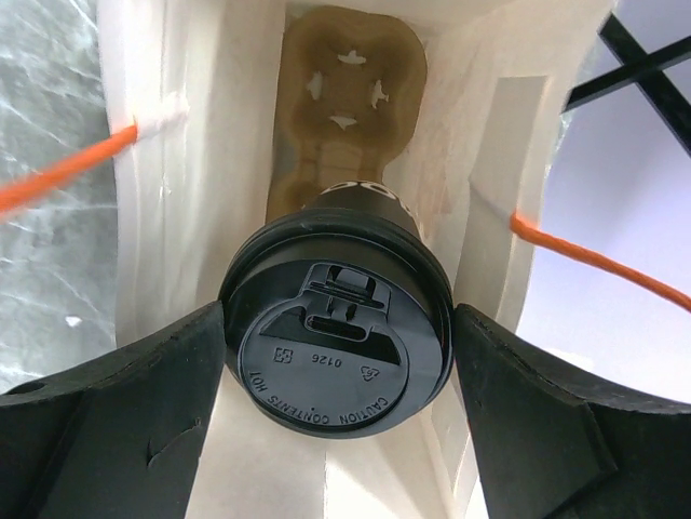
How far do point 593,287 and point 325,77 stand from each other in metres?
0.530

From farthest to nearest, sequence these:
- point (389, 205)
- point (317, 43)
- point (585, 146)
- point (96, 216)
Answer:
point (585, 146), point (317, 43), point (96, 216), point (389, 205)

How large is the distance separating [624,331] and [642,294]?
58 millimetres

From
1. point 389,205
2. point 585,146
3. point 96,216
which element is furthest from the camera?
point 585,146

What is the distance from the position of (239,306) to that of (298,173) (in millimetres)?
226

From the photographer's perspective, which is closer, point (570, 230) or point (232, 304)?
point (232, 304)

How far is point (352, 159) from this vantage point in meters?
0.347

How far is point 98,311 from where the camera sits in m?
0.317

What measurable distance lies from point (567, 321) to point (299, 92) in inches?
21.77

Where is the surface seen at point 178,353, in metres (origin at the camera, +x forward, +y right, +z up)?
(0.095, -0.039, -0.022)

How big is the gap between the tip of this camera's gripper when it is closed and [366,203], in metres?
0.044

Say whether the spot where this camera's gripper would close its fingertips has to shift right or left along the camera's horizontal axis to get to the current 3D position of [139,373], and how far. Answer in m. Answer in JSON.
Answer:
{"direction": "left", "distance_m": 0.037}

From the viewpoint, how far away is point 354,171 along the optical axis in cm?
34.9

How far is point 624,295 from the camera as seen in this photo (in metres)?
0.612

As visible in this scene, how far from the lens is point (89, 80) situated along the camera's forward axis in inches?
10.17

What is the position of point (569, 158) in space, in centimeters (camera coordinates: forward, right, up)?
(69.0, 35.3, 16.1)

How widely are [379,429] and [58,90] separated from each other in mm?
266

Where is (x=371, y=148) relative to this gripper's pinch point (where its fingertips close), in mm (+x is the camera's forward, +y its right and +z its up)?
(193, 20, 106)

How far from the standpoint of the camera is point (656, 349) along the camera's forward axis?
1.894ft

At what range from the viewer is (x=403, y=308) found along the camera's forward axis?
13.1 centimetres

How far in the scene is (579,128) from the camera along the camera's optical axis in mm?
683

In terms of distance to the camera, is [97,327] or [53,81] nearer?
[53,81]

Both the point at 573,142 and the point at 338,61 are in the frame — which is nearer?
the point at 338,61

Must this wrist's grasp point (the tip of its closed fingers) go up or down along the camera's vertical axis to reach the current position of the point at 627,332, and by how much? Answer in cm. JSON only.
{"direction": "down", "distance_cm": 9.0}

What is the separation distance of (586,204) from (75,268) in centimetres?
67.8

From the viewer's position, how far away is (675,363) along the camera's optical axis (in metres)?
0.561

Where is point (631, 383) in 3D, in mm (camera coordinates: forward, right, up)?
(594, 392, -178)
